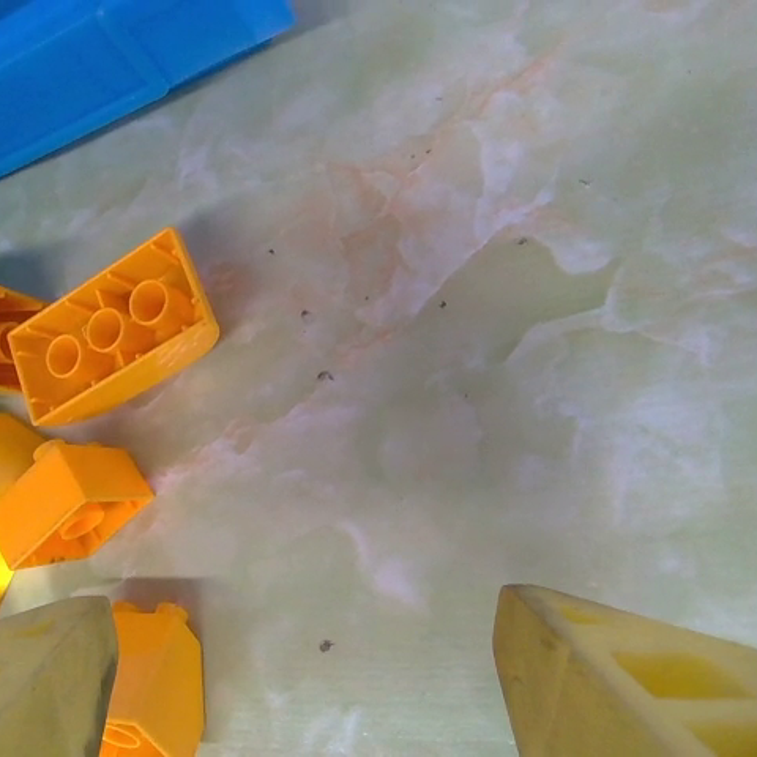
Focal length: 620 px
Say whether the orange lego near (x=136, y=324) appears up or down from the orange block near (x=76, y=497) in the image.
up
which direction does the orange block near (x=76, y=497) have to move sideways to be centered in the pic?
right
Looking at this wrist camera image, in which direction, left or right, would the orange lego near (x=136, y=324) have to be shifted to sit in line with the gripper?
right
